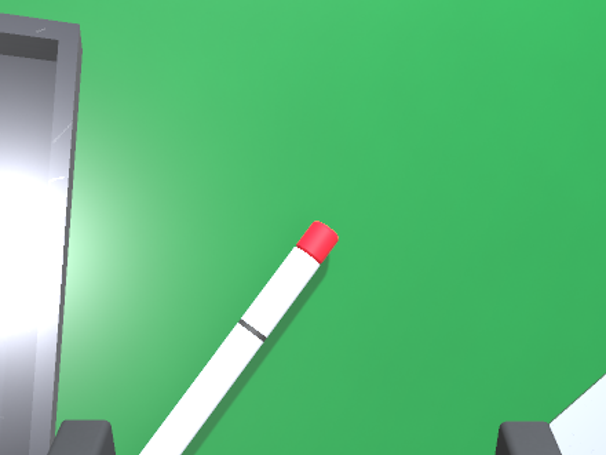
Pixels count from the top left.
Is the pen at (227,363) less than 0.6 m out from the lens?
Yes.
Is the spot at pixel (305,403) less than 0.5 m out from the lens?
Yes.
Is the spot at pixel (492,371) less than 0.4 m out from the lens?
Yes.
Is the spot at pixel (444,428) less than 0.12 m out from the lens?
No.
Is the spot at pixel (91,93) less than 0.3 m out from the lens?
Yes.
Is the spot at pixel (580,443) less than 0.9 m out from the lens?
No.
